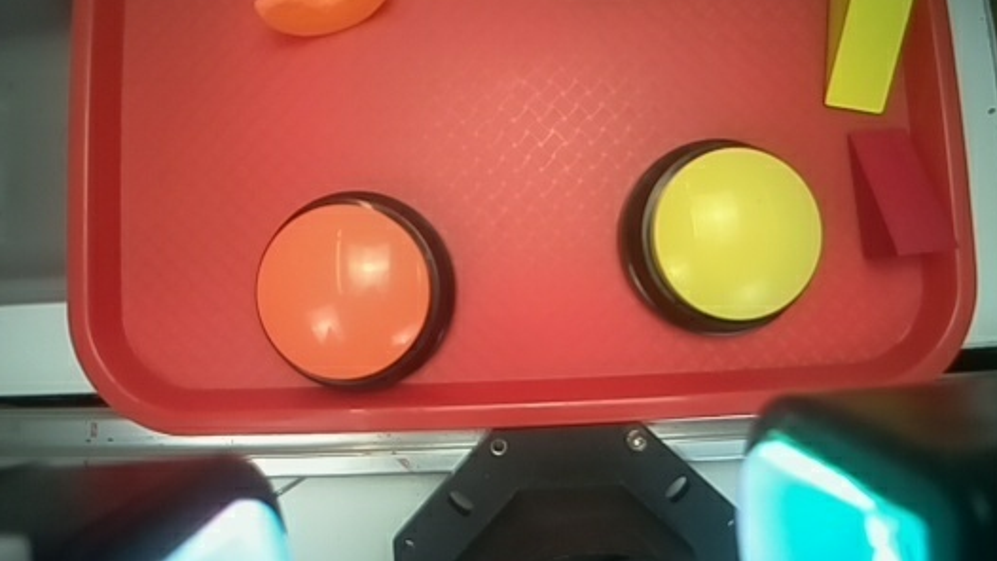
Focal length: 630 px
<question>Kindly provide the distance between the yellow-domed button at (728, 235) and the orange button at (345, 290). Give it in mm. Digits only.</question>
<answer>154</answer>
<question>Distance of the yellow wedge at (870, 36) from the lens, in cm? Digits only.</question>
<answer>28.4</answer>
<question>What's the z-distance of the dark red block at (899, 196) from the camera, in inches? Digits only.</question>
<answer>11.1</answer>
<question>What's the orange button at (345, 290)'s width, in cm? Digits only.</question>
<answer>6.9</answer>
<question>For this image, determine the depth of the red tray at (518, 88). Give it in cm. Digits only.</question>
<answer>29.0</answer>
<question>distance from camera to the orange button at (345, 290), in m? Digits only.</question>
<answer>0.246</answer>
